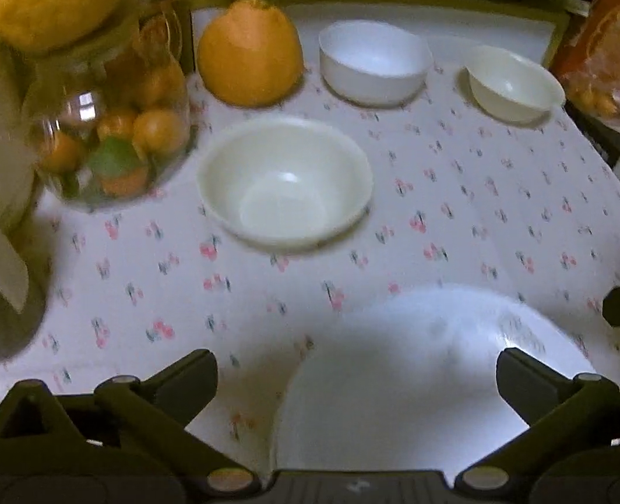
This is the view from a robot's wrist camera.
1. whats closer to the camera pixel (21, 284) or pixel (82, 462)
Pixel (82, 462)
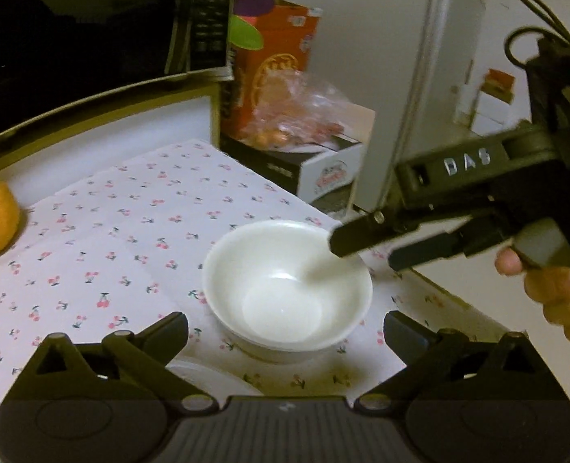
2. whats closer to the camera pixel (63, 270) or pixel (175, 96)
Pixel (63, 270)
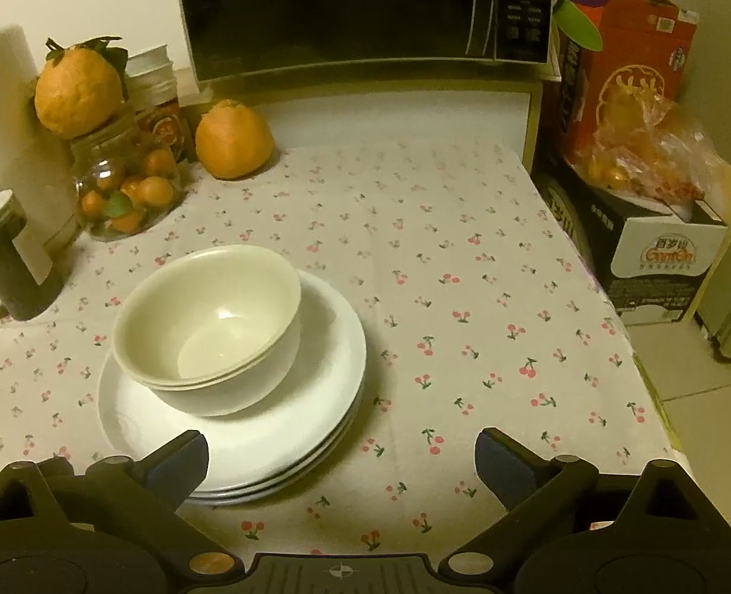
3. whats closer to the camera pixel (199, 187) or pixel (258, 253)
Pixel (258, 253)
